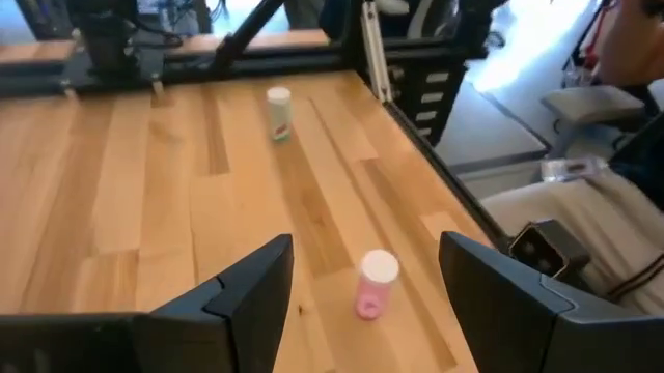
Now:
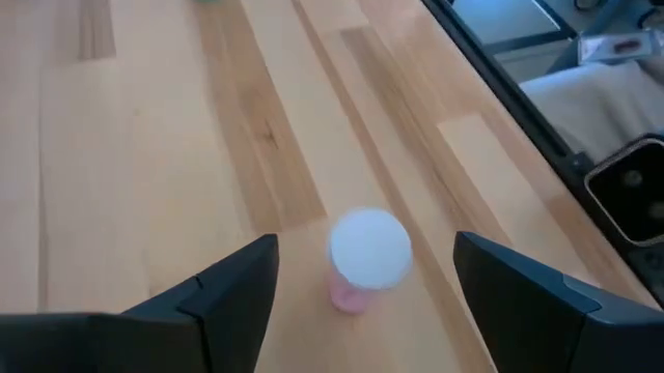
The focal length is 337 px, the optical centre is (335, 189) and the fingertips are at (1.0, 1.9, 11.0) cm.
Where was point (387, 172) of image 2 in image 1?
[389, 242]
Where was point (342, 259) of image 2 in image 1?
[362, 272]
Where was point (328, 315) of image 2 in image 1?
[356, 322]
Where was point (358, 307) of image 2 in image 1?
[374, 312]
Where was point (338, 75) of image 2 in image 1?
[360, 187]
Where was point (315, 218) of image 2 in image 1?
[347, 267]
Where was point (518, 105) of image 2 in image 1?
[472, 207]
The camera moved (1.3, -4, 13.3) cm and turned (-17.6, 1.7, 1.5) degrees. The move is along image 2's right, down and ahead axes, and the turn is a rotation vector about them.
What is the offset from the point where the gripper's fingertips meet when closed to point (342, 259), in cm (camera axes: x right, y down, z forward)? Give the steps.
Match in image 1: (362, 272)
Lens distortion: small
Without the rotation = (362, 272) rotated by (17.6, -1.7, -1.5) degrees = (352, 166)
Shift in y = 166 - 259 = -93 px
Pixels from centre = 166 - 189 = -23 px
Depth = (focal length × move down - pixels from centre × move ahead) / shift = (337 × (-4) - (-23) × 13.3) / (-93) = (-1348 - (-305.9)) / (-93) = -1042.1 / (-93) = 11.2 cm
Right of the camera = (x - centre x) × depth / focal length = (342 - 335) × 11.2 / 337 = 0.2 cm
Down from the camera = (y - centre y) × depth / focal length = (259 - 189) × 11.2 / 337 = 2.3 cm
Offset = (right, down, depth) - fingertips = (0.2, 2.3, 11.2) - (1.0, 1.9, 11.0) = (-0.8, 0.4, 0.2) cm
Between the fingers? yes
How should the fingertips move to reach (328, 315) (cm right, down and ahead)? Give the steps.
Match in image 1: (356, 322)
Lens distortion: small
Without the rotation = (356, 322) rotated by (17.6, -1.7, -1.5) degrees = (347, 212)
Shift in y = 212 - 315 = -103 px
Pixels from centre = 212 - 189 = 23 px
Depth = (focal length × move down - pixels from centre × move ahead) / shift = (337 × (-4) - 23 × 13.3) / (-103) = (-1348 - 305.9) / (-103) = -1653.9 / (-103) = 16.1 cm
Right of the camera = (x - centre x) × depth / focal length = (328 - 335) × 16.1 / 337 = -0.3 cm
Down from the camera = (y - centre y) × depth / focal length = (315 - 189) × 16.1 / 337 = 6.0 cm
Offset = (right, down, depth) - fingertips = (-0.3, 6.0, 16.1) - (1.0, 1.9, 11.0) = (-1.3, 4.1, 5.1) cm
Between the fingers? no
